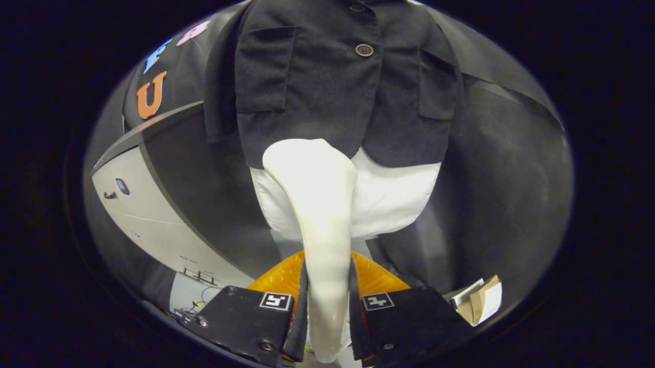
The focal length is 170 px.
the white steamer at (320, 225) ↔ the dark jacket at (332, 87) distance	16.7 cm.
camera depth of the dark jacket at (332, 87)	15.4 cm.
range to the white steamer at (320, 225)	12.0 cm.
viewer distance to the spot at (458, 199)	48.4 cm.
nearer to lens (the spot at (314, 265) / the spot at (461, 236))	The spot at (314, 265).
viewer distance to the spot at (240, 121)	15.4 cm.
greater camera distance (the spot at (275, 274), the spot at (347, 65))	The spot at (347, 65).
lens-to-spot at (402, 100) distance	18.2 cm.
